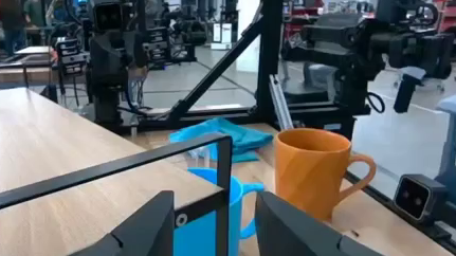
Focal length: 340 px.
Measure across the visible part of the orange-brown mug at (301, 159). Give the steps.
Physical size ≈ 12.1 cm
Opposite edges: (274, 141), (351, 193)
Size in pixels = √((351 − 274)² + (193 − 141)²) = 93 px
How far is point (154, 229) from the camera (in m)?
0.077
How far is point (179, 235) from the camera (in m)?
0.289
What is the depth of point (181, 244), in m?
0.294
